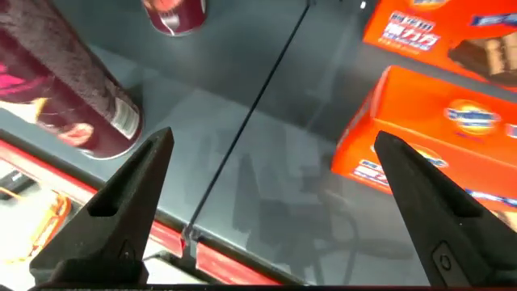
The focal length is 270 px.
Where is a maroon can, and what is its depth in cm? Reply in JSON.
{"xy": [61, 92], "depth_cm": 15.7}
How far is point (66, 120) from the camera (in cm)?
17.5
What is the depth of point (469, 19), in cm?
21.5
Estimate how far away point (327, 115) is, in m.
0.245
